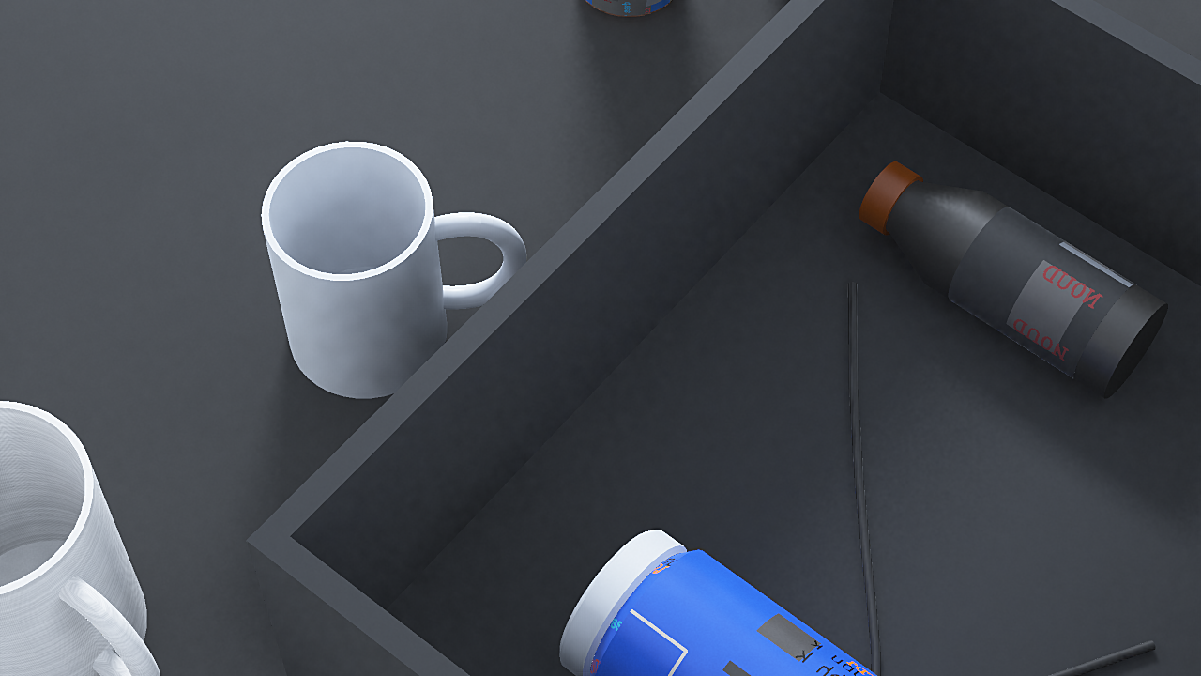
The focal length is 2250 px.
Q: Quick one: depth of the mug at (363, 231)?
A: 97.8 centimeters
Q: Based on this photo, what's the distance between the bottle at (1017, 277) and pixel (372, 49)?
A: 33.2 centimeters
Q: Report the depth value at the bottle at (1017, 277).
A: 94.2 centimeters
